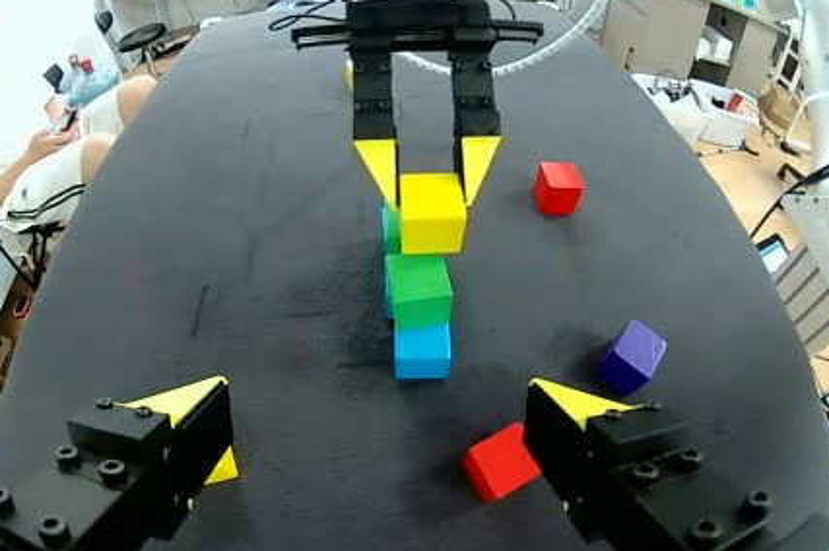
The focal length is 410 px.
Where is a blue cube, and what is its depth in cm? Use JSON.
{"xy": [424, 348], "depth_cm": 21.1}
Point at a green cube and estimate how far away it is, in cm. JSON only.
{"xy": [420, 284], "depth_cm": 20.4}
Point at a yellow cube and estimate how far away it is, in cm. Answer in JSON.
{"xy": [431, 198], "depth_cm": 19.6}
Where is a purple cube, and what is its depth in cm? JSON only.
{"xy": [635, 354], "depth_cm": 19.6}
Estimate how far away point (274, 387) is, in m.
0.230
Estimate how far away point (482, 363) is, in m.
0.234
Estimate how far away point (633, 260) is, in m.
0.275
